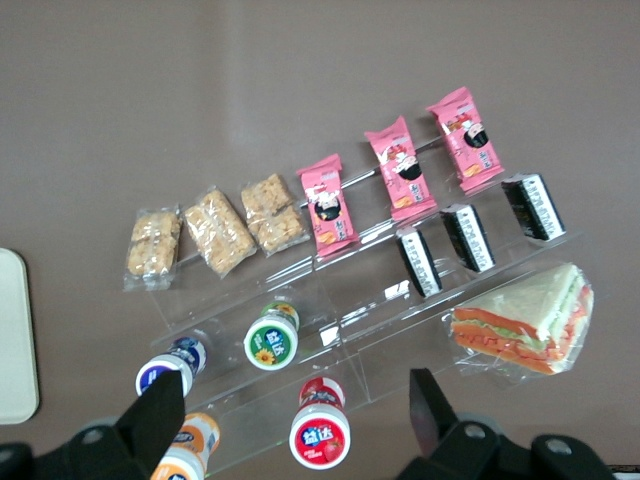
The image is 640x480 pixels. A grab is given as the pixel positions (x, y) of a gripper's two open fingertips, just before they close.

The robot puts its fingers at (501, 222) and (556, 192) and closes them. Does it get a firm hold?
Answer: Yes

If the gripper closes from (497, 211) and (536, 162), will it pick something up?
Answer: Yes

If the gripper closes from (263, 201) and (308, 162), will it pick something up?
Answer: No

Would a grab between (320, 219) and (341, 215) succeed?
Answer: No

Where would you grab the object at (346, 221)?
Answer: [[303, 216], [352, 203]]

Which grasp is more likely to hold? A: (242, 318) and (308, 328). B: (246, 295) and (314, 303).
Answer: A

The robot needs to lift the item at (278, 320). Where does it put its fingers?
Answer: [[243, 322], [305, 349]]

